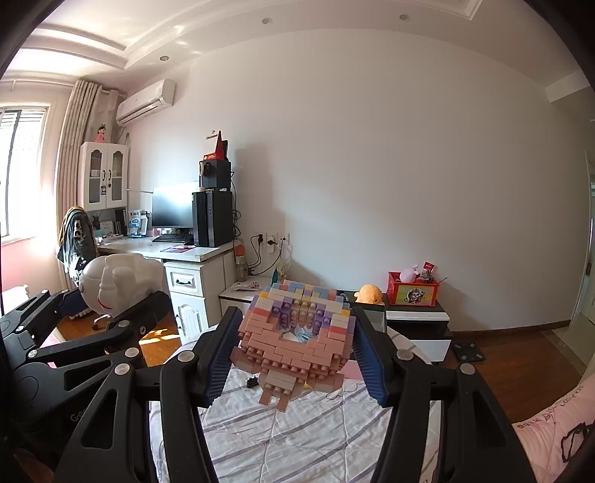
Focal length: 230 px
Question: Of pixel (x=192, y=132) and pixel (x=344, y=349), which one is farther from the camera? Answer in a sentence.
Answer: Looking at pixel (x=344, y=349) and pixel (x=192, y=132), the one further back is pixel (x=192, y=132).

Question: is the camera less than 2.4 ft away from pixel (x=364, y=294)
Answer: No.

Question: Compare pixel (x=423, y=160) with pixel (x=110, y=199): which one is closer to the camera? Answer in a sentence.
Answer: For pixel (x=423, y=160) versus pixel (x=110, y=199), closer to the camera is pixel (x=423, y=160).

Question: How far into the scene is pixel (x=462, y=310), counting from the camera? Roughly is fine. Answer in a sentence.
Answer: From the lens, pixel (x=462, y=310) is about 5 ft away.

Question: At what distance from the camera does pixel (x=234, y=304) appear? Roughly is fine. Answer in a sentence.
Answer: The camera's distance to pixel (x=234, y=304) comes out to 5 ft.

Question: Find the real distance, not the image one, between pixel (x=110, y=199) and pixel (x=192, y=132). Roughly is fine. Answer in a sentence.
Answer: The vector from pixel (x=110, y=199) to pixel (x=192, y=132) has a length of 4 ft.

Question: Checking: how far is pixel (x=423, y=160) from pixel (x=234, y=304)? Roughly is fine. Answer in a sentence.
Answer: The estimated distance from pixel (x=234, y=304) to pixel (x=423, y=160) is 5 ft.

